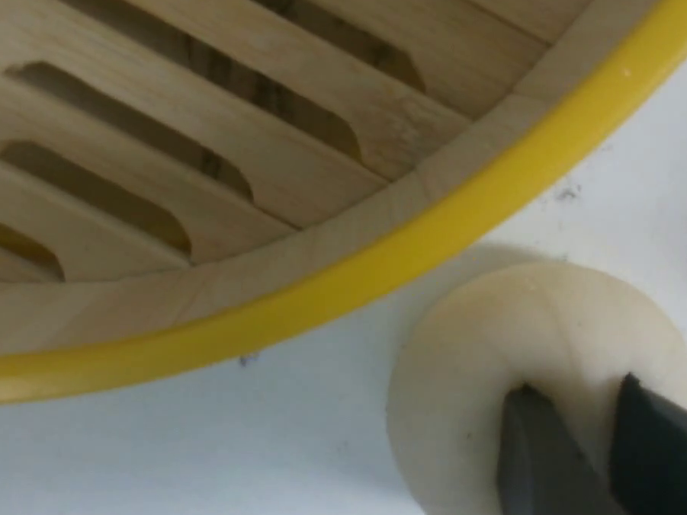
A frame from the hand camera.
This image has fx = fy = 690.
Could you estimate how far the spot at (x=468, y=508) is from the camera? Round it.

13 centimeters.

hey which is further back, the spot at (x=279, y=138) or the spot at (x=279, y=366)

The spot at (x=279, y=366).

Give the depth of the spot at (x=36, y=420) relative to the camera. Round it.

15 centimeters.

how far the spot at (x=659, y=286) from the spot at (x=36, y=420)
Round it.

14 centimeters.

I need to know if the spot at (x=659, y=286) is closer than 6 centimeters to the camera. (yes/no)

No.

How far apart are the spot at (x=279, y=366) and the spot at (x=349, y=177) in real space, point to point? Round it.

6 centimeters.

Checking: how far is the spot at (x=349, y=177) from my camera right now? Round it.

10 centimeters.

